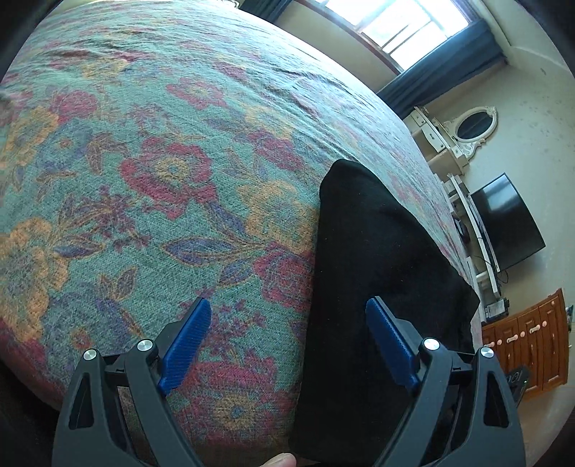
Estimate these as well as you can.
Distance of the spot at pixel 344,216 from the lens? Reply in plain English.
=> About 18.2 cm from the camera.
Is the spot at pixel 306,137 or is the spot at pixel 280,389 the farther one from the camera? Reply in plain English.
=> the spot at pixel 306,137
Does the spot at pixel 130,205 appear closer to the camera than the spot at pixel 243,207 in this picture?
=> Yep.
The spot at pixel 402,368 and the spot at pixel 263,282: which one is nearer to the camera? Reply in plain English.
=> It's the spot at pixel 402,368.
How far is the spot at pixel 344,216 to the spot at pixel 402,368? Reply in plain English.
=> About 13.6 cm, straight-line.
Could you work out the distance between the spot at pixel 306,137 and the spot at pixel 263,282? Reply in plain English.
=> Around 20.8 cm, point to point.
